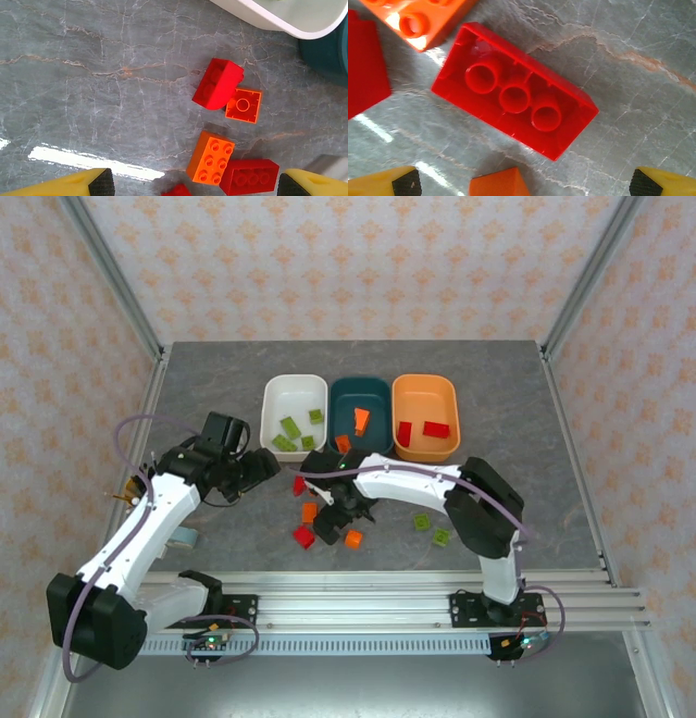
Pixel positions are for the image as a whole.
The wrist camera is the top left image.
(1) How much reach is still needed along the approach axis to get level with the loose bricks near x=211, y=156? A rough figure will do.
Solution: 0.12 meters
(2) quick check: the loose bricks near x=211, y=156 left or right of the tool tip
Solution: Right
